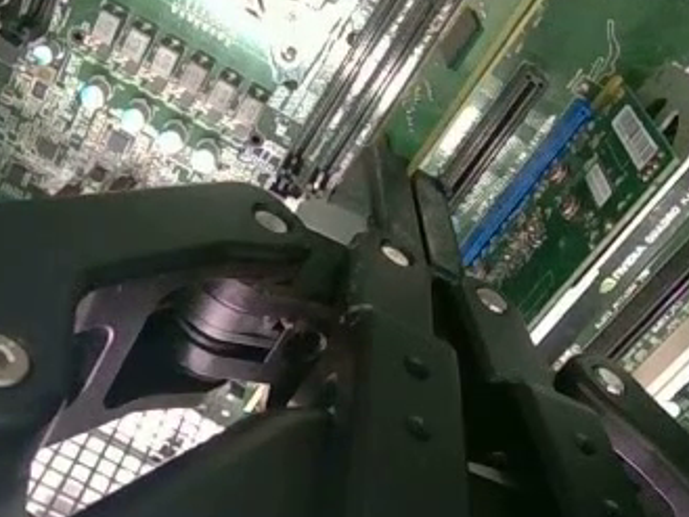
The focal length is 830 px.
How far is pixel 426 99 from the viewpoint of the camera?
25.7 centimetres

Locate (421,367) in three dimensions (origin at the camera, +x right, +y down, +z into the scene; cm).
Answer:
(0.9, 1.3, 9.8)

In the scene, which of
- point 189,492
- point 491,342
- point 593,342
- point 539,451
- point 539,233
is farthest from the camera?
point 593,342

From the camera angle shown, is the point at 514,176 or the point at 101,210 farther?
the point at 514,176

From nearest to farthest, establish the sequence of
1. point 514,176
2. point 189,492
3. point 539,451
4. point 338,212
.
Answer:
point 189,492, point 539,451, point 338,212, point 514,176

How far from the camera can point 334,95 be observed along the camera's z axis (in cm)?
26.4

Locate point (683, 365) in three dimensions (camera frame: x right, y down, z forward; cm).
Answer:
(11.7, 3.7, 28.6)

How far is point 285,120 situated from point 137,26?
0.181 feet

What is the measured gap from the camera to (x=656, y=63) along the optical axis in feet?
0.822

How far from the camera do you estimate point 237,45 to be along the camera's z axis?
261 mm

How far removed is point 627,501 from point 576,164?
16.2cm

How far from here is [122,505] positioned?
7.0 centimetres

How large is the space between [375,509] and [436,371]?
0.028 meters

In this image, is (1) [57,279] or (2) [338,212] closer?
(1) [57,279]

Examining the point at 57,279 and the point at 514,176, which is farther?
the point at 514,176

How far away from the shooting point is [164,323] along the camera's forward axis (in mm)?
113

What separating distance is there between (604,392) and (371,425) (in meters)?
0.052

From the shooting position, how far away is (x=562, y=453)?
3.68 inches

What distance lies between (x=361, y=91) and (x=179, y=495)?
0.204 m

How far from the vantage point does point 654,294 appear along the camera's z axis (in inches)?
11.23

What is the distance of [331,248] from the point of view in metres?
0.128

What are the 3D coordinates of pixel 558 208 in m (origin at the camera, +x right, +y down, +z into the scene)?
(0.060, -0.014, 0.236)

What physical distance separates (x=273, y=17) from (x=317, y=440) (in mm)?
191
